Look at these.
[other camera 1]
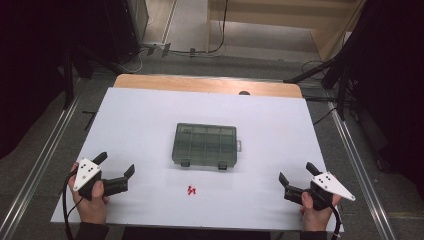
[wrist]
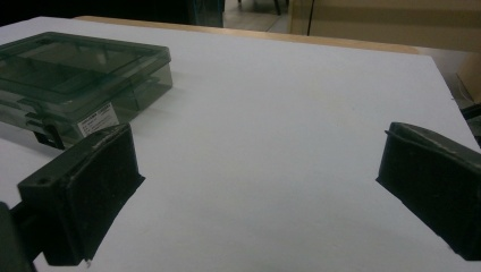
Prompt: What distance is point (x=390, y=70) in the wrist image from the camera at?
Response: 31.4 cm

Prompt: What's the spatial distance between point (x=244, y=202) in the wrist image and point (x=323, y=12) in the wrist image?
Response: 148.9 cm

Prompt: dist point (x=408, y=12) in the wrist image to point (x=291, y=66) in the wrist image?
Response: 130.4 cm

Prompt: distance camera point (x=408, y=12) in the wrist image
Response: 123.4 cm

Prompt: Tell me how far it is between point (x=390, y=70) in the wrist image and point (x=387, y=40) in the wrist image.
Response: 127.7 cm

